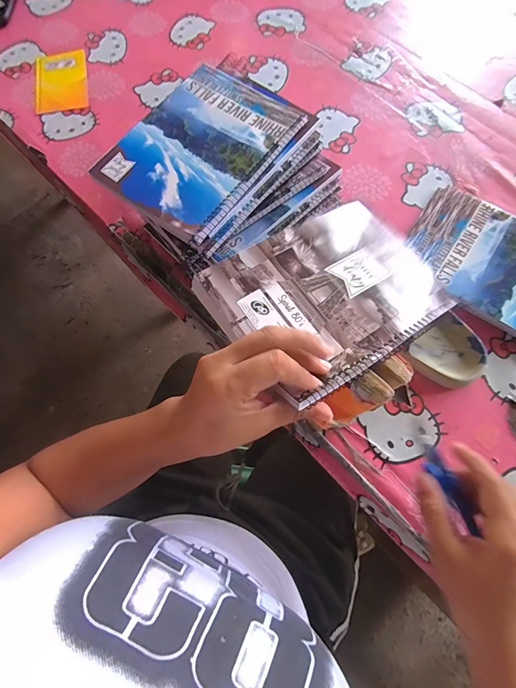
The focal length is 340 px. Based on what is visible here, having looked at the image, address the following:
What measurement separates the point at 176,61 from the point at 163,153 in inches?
12.91

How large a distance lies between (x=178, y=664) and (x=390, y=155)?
58.7 centimetres

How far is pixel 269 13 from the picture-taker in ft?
1.922

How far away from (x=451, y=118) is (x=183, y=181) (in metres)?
0.435

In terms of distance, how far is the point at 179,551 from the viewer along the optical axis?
0.761ft

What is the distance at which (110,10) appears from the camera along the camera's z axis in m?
0.594

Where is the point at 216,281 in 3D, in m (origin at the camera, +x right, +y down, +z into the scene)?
(-0.036, -0.053, 0.289)

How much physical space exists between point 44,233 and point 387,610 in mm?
1890

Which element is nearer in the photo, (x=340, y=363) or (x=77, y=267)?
(x=340, y=363)

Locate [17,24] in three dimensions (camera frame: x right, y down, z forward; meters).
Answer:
(-0.426, -0.565, 0.598)

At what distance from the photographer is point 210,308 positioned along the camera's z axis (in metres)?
0.283

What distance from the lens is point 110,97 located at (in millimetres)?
537

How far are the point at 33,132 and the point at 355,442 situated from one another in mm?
630

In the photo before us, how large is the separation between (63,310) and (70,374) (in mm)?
269

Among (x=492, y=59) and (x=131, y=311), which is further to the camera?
(x=131, y=311)

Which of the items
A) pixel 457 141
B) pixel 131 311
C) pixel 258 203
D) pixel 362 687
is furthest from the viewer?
pixel 131 311

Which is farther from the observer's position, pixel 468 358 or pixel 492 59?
pixel 492 59

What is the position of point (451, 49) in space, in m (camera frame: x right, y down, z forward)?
(0.321, -0.487, 0.558)

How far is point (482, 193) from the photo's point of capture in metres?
0.462

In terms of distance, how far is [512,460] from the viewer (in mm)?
357

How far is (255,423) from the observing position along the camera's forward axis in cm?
23.3

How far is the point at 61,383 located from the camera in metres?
1.336

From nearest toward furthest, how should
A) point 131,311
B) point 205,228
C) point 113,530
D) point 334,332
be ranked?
point 113,530
point 334,332
point 205,228
point 131,311
